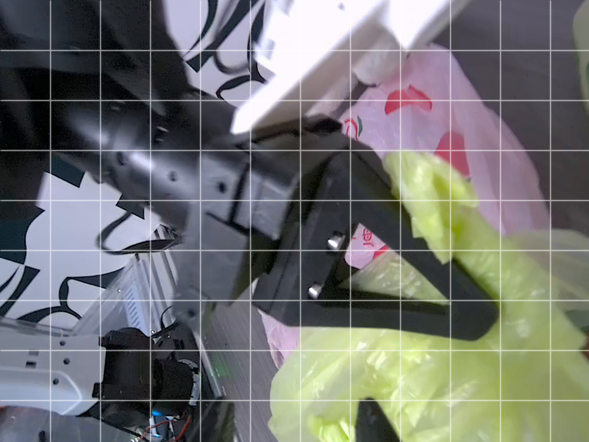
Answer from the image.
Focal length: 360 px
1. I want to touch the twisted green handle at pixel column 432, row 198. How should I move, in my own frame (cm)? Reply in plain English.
Should be 3.8 cm to the right, 4.2 cm up and 3.8 cm forward.
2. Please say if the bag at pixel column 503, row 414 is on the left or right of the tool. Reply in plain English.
For the bag at pixel column 503, row 414, it's right.
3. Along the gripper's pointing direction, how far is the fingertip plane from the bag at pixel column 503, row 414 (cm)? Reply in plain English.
About 2.2 cm.
